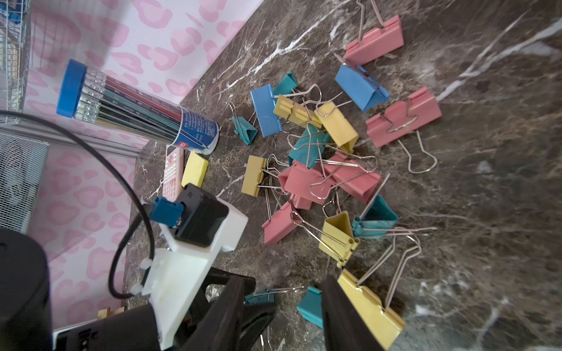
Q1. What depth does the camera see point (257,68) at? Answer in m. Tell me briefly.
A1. Depth: 0.330 m.

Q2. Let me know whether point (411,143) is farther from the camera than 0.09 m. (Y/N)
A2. Y

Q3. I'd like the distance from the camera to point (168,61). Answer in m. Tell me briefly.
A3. 0.475 m from the camera.

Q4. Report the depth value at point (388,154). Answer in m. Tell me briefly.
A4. Depth: 0.179 m.

